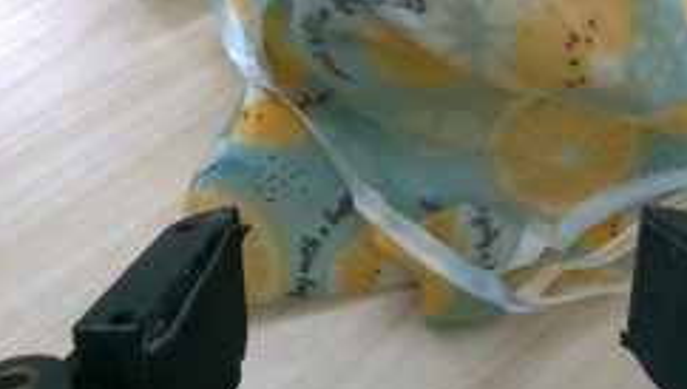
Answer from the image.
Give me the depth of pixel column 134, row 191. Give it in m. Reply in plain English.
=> From the look of it, pixel column 134, row 191 is 0.22 metres from the camera.
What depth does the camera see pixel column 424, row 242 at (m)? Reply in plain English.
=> The depth of pixel column 424, row 242 is 0.16 metres.
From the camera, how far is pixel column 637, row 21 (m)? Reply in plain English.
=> The distance between the lens and pixel column 637, row 21 is 0.10 metres.
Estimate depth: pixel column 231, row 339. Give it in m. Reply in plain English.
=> Relative to the camera, pixel column 231, row 339 sits at a depth of 0.09 metres.
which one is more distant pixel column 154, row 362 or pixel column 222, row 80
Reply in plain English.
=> Between pixel column 154, row 362 and pixel column 222, row 80, the greater distance from the camera belongs to pixel column 222, row 80.
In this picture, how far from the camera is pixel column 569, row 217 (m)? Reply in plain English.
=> From where the picture was taken, pixel column 569, row 217 is about 0.18 metres away.
